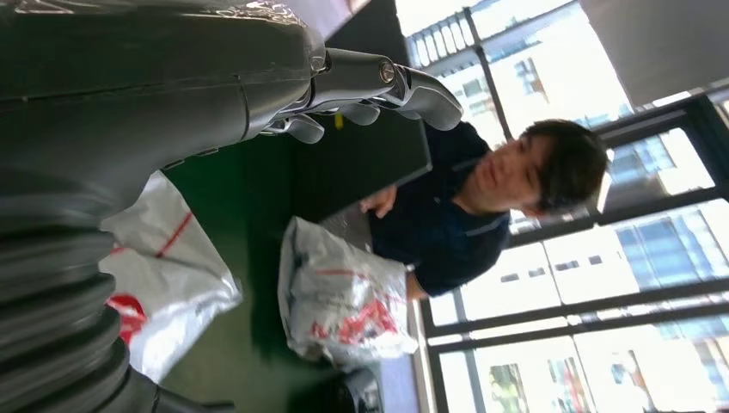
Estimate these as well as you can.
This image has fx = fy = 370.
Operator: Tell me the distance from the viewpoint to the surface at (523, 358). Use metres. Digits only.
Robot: 3.07
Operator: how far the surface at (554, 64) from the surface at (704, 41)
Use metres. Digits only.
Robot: 1.03
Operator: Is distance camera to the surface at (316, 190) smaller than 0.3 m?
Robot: no
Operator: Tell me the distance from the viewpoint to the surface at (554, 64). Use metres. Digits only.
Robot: 3.37
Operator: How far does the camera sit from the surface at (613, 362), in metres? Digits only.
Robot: 2.75
